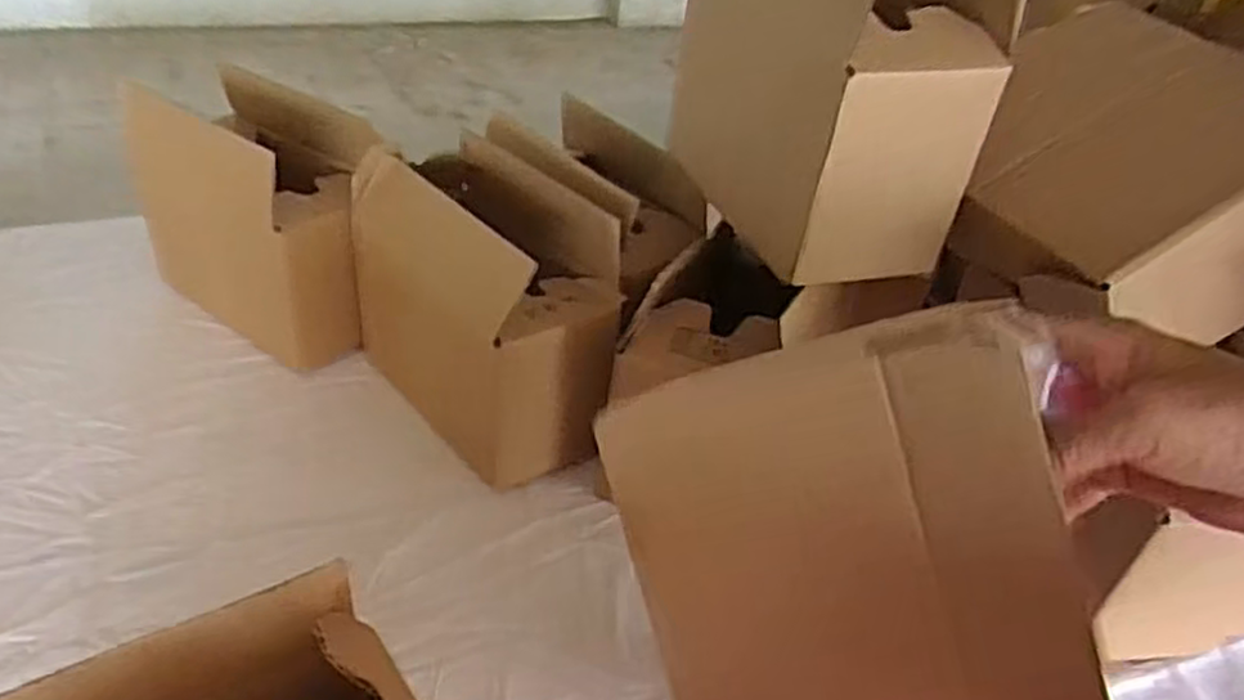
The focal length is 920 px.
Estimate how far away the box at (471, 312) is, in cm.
59.5
